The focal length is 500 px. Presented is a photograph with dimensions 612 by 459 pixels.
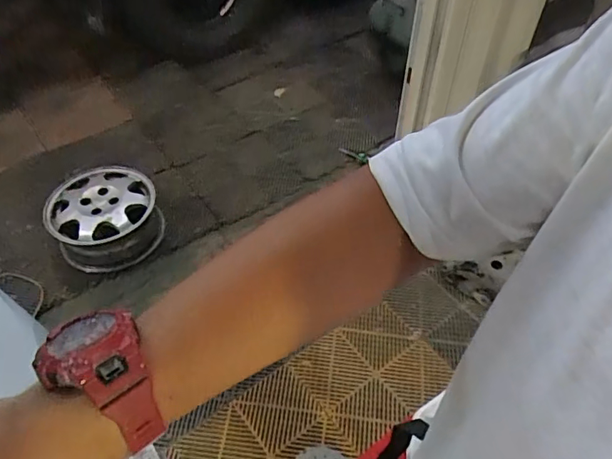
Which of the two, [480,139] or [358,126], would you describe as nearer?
[480,139]

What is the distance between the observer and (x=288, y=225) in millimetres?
317

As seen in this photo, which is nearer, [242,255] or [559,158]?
[559,158]

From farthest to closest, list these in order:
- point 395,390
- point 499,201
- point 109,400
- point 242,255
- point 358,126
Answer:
1. point 358,126
2. point 395,390
3. point 242,255
4. point 499,201
5. point 109,400

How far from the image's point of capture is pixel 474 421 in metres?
0.349

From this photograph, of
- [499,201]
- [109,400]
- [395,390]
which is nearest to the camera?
[109,400]

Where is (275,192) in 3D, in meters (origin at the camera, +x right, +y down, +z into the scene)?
(-0.122, -0.150, 2.017)

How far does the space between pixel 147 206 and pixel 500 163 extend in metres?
1.674

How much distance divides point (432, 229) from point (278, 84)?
2.434 metres

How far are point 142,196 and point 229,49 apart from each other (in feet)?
3.364

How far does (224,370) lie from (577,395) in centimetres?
19.1

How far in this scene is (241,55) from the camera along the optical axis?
255.8 centimetres

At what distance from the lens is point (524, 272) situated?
0.307 m

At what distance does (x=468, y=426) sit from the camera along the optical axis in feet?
1.166

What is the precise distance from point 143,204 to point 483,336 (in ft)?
5.336

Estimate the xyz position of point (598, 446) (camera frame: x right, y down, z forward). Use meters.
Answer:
(0.142, 0.105, 0.243)

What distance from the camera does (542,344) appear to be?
0.291m

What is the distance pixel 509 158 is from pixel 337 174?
1896 millimetres

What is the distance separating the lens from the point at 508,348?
323 millimetres

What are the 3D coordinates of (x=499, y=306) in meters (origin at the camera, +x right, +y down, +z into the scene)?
(0.128, 0.051, 0.332)

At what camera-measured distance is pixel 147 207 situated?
180.4cm

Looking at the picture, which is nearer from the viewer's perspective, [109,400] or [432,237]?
[109,400]

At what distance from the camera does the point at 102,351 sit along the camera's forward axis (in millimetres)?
254
